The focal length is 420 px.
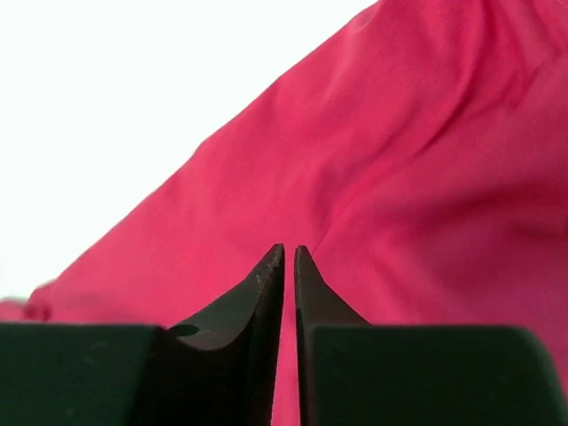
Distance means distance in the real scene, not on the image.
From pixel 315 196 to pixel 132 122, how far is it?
149 millimetres

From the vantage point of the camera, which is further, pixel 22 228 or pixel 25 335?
pixel 22 228

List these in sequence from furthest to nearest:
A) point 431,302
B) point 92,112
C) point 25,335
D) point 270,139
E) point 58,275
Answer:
point 58,275, point 92,112, point 270,139, point 431,302, point 25,335

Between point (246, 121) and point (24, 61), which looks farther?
point (24, 61)

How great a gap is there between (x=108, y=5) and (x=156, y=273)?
0.179 meters

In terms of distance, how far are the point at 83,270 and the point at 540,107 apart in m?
0.340

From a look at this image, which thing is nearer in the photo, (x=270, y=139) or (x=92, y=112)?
(x=270, y=139)

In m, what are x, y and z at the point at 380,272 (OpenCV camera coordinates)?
(0.045, 0.028, 0.191)

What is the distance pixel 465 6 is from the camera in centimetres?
14.9

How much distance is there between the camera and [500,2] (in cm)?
14.1

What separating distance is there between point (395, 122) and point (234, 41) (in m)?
0.102

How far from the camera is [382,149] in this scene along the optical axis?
17.7 centimetres

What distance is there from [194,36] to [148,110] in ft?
0.199

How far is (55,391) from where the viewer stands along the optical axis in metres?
0.032

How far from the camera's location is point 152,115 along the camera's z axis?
0.265 m

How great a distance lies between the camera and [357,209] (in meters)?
0.190

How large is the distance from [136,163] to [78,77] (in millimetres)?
81

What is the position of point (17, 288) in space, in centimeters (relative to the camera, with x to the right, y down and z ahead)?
(-27.2, 7.7, 43.5)

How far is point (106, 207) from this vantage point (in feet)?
1.037

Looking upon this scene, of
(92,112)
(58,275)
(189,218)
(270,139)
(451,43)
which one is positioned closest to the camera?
(451,43)

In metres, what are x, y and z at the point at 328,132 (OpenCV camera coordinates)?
(0.020, -0.037, 0.189)

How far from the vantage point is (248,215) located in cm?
22.8

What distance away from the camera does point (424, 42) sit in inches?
6.24
